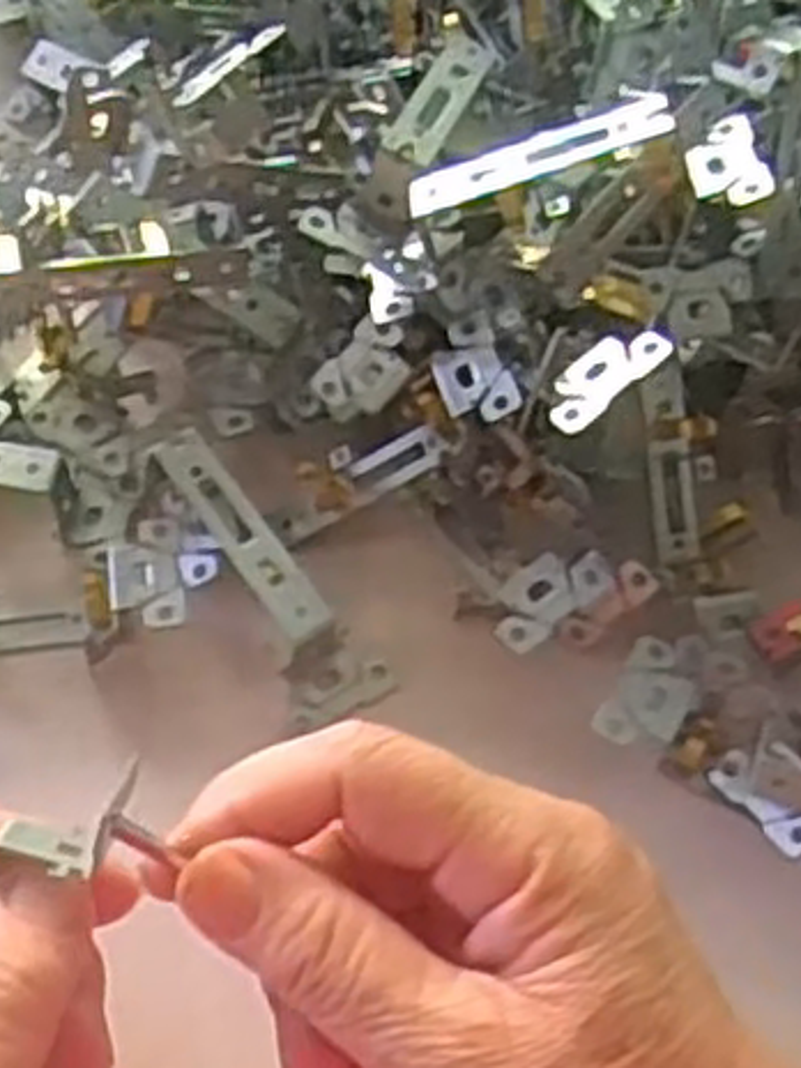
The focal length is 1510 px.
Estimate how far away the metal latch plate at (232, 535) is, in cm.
40.2
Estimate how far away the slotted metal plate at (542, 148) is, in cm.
37.7
